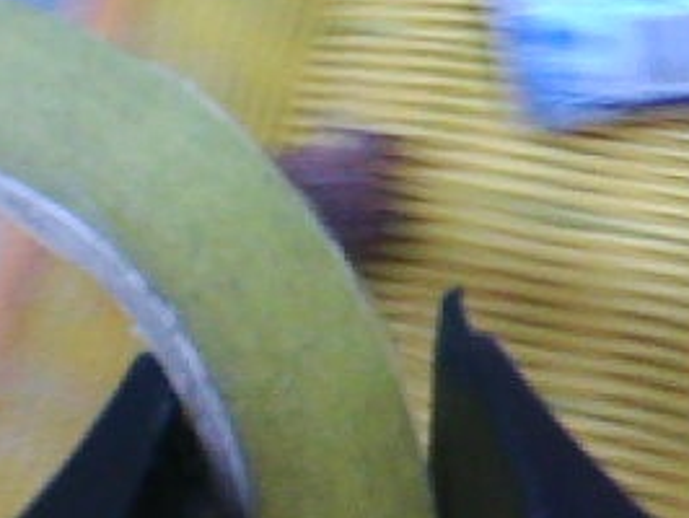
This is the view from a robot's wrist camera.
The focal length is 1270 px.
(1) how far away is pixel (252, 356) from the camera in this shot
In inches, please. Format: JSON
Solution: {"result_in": 3.7}
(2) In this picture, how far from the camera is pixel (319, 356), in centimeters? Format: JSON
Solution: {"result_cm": 9.7}
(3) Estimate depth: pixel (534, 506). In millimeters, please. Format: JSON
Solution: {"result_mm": 87}
